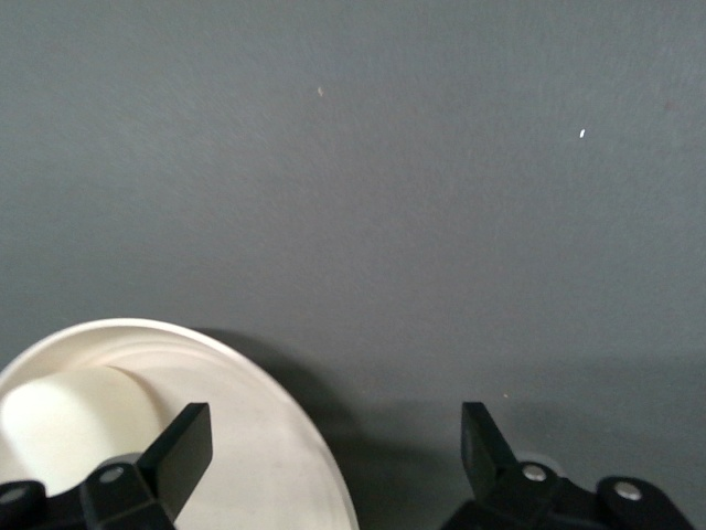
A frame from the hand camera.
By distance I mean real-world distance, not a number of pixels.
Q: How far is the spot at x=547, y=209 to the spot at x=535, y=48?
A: About 6.5cm.
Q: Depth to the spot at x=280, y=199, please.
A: About 19.4cm.
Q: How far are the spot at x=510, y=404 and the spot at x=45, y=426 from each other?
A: About 18.9cm.
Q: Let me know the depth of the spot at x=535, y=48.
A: About 17.1cm.
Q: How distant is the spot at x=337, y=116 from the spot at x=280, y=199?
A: About 4.4cm.
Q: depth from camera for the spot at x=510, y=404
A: About 17.9cm.
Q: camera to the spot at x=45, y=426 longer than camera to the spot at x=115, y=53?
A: No.
